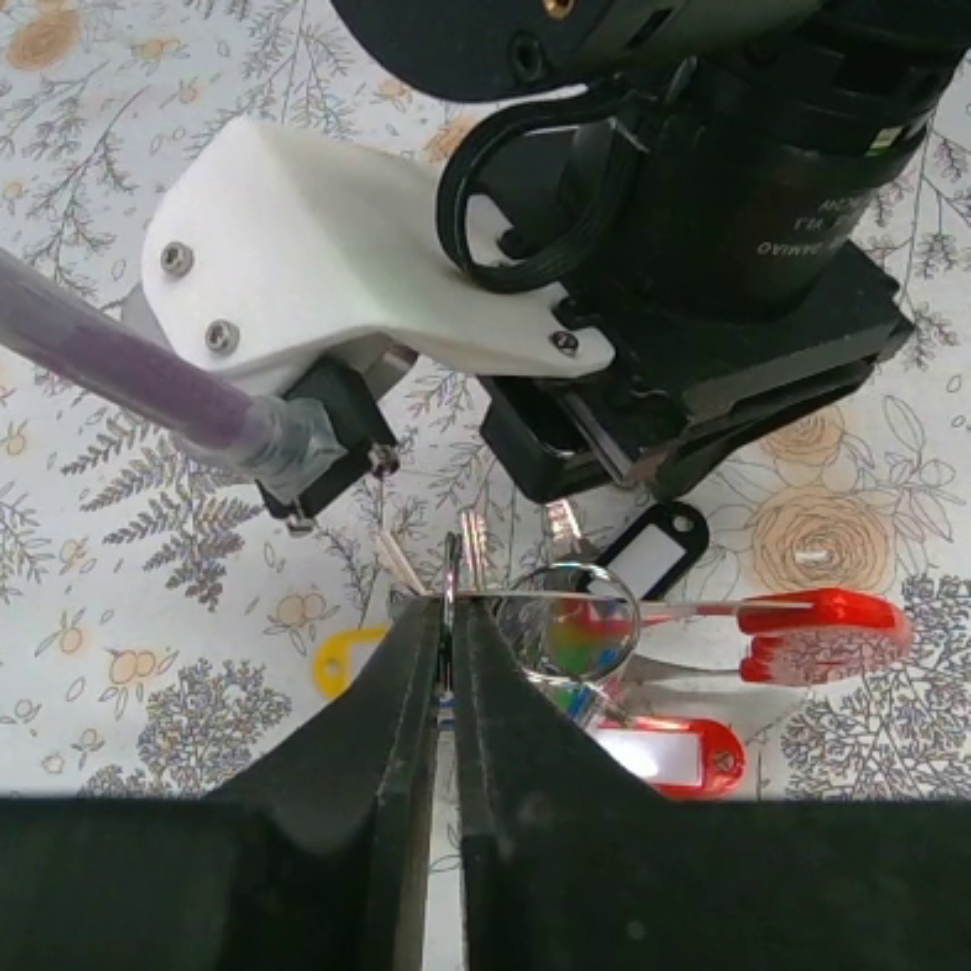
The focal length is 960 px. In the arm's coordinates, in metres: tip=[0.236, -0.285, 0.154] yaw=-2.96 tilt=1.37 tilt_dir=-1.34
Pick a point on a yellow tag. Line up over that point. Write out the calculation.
Yellow tag: at (342, 646)
Going straight down, the gripper lands at: (562, 790)
Offset right in the image ≈ -0.067 m
Offset up in the image ≈ 0.047 m
Image right, in the arm's axes = (cos(yaw), sin(yaw)) = (cos(-2.96), sin(-2.96)) = (-0.984, -0.181)
Image up, in the arm's axes = (-sin(yaw), cos(yaw)) = (0.181, -0.984)
Move = offset right × image right + offset up × image up = -0.067 × (-0.984, -0.181) + 0.047 × (0.181, -0.984) = (0.074, -0.034) m
Goal = tip + move = (0.236, -0.285) + (0.074, -0.034) = (0.310, -0.319) m
Length of the move = √(0.074² + (-0.034)²) = 0.081 m
Lined up to begin with (within 0.02 m)? 0.081 ≥ 0.02, so no
